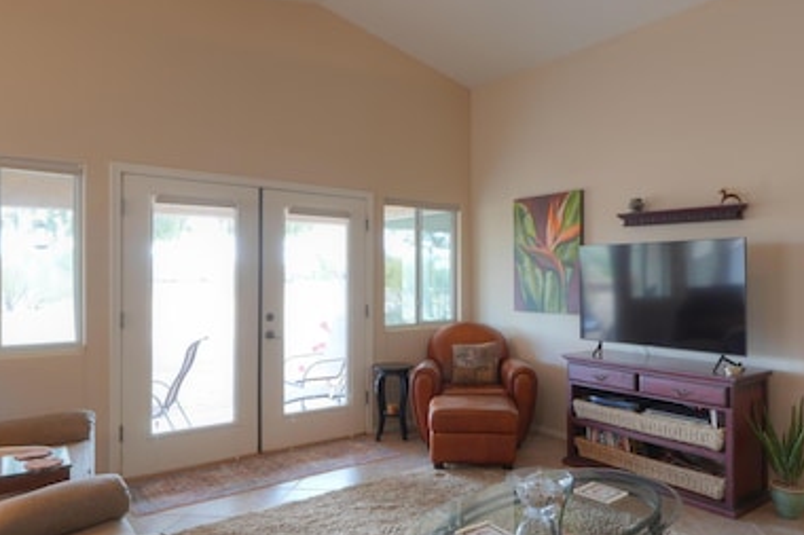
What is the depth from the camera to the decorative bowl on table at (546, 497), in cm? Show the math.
Opposite edges: (514, 489), (572, 489)
Physical size across the line of sight ≈ 22.8 cm
Size in pixels = 572 - 514 = 58 px
Focal length ≈ 580 px
Depth = focal length · physical size / size in pixels = 580 · 22.8 / 58 = 228.0 cm
